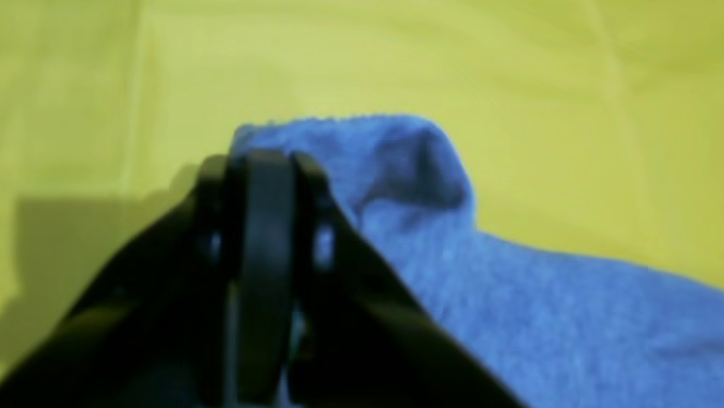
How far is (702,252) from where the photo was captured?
25.8cm

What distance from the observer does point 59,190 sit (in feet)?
0.58

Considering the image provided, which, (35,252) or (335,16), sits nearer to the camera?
(35,252)

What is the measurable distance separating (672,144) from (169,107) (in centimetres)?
21.1

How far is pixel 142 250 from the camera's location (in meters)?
0.09

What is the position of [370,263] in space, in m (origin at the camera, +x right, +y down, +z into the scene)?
(0.001, 0.009, 0.091)

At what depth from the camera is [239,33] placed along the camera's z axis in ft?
0.74

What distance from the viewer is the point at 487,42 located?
0.871 feet

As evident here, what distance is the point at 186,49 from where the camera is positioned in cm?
21.4

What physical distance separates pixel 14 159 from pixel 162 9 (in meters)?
0.08

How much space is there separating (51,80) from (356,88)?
0.11m

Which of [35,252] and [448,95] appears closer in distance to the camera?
[35,252]

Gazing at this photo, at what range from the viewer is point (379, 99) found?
23.6 centimetres

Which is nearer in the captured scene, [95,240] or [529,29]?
[95,240]

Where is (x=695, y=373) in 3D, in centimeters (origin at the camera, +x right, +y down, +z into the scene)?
(10.6, 5.5, 21.0)

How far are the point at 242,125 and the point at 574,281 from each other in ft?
0.41

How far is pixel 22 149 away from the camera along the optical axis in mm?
178
